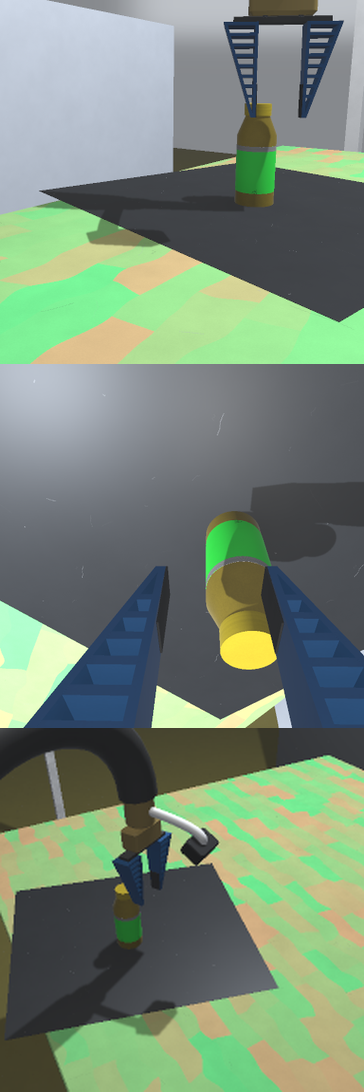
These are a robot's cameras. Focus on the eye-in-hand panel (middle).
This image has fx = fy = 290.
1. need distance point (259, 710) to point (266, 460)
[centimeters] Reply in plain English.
The distance of point (259, 710) from point (266, 460) is about 33.3 centimeters.
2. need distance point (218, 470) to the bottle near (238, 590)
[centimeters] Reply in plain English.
The distance of point (218, 470) from the bottle near (238, 590) is about 9.5 centimeters.
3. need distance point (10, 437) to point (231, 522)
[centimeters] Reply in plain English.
The distance of point (10, 437) from point (231, 522) is about 16.6 centimeters.
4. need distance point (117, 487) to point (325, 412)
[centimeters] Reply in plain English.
The distance of point (117, 487) from point (325, 412) is about 15.3 centimeters.
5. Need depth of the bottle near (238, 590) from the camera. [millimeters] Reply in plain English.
The camera is separated from the bottle near (238, 590) by 155 millimeters.
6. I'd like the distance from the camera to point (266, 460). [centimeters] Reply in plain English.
The distance between the lens and point (266, 460) is 20.3 centimeters.
